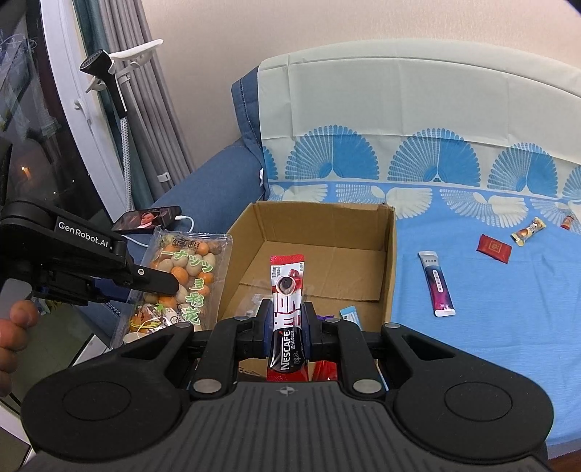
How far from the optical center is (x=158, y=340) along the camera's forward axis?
0.078 m

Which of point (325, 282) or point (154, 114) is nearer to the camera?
point (325, 282)

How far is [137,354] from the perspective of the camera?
0.227ft

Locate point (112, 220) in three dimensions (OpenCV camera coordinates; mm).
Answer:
(-821, -108, 1078)

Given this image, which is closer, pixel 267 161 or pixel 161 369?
pixel 161 369

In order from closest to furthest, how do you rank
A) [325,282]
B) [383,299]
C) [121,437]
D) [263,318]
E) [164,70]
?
[121,437] < [263,318] < [383,299] < [325,282] < [164,70]

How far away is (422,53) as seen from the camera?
0.513 m

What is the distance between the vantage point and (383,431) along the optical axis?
41mm

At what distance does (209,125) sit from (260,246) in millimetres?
722

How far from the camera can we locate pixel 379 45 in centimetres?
54.9

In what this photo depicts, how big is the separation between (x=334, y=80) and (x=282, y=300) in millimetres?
689

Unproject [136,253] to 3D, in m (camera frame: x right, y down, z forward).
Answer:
(-0.276, 0.019, 0.440)

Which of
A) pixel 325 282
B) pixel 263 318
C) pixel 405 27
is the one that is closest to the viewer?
pixel 263 318

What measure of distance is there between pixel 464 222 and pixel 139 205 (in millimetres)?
1082

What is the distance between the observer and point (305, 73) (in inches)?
25.43

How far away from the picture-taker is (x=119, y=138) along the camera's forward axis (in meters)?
0.818

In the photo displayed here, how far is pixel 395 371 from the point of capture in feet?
0.233

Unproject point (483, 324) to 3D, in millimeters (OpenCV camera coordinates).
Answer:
(327, 135, 353)

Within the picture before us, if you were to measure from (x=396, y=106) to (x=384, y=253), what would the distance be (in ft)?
1.329

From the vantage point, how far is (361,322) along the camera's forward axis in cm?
39.9

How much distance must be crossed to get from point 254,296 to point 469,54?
0.798m

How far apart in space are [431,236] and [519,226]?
0.256m

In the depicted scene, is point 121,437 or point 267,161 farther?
point 267,161
